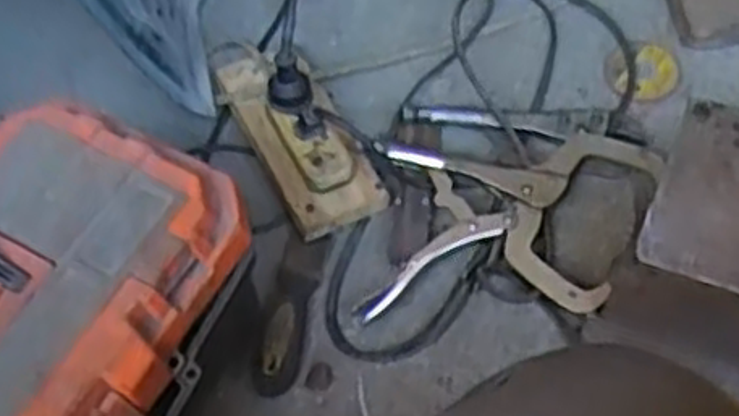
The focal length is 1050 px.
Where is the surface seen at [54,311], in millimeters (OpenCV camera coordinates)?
(-197, 65, 668)

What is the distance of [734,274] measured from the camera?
1.939 ft

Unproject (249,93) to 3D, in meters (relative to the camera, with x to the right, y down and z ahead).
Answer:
(-0.108, -0.104, 0.963)

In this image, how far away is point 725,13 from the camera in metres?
0.953

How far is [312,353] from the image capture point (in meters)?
0.856

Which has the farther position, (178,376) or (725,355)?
(725,355)

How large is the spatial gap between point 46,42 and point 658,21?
1.938ft

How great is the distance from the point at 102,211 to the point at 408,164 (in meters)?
0.305

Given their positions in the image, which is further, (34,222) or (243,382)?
(243,382)

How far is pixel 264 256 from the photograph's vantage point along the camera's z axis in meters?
0.899

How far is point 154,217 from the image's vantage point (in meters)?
0.693

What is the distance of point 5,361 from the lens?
65.2cm

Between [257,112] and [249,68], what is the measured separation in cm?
4.8

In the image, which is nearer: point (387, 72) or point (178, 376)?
point (178, 376)

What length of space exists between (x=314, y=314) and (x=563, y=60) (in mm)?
343

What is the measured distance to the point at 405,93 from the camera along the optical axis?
99.2 centimetres

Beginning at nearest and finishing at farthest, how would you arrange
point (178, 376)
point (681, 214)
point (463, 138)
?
point (681, 214) < point (178, 376) < point (463, 138)

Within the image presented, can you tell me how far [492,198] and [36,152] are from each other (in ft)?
1.242

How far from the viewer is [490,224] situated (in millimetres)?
869

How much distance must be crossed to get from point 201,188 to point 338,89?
1.014ft

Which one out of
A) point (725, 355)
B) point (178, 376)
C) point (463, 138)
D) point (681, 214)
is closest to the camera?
point (681, 214)

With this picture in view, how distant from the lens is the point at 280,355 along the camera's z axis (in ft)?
2.771

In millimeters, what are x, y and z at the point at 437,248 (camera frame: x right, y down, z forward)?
(56, 33, 862)
